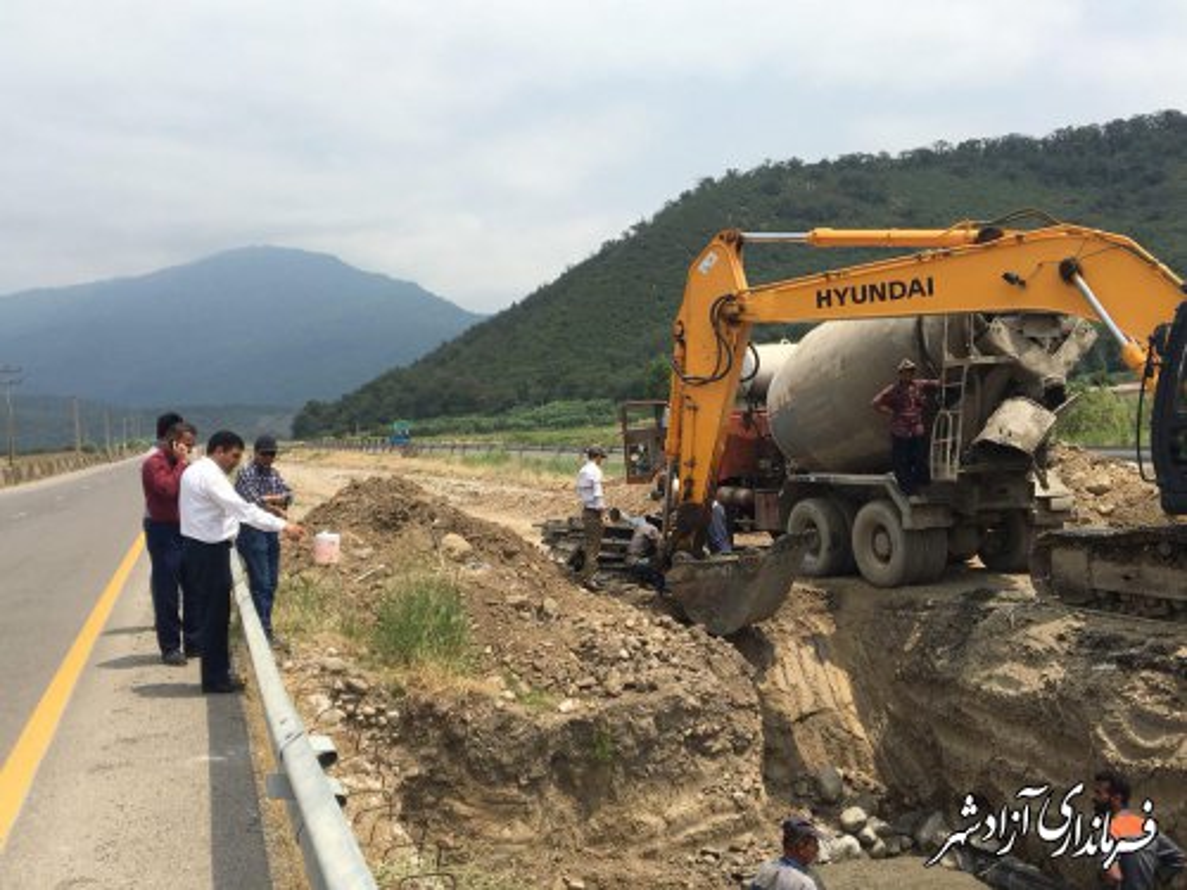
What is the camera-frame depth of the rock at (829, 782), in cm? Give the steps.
Edges: (829, 765), (829, 803)
Real size parallel to the image plane: about 36.4 cm
Size in the image = 803 - 765 = 38 px
Focal length: about 1060 px
Depth = focal length * real size / size in the image = 1060 * 36.4 / 38 = 1015.4 cm
